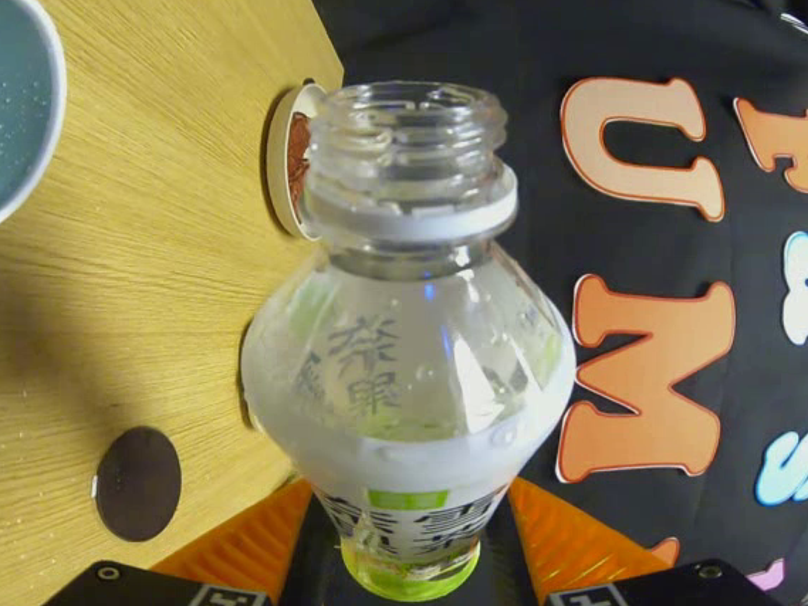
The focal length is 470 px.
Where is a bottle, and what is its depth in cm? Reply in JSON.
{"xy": [411, 362], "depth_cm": 7.3}
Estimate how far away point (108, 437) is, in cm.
26.3
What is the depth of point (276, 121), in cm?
50.2
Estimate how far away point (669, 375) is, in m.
0.64
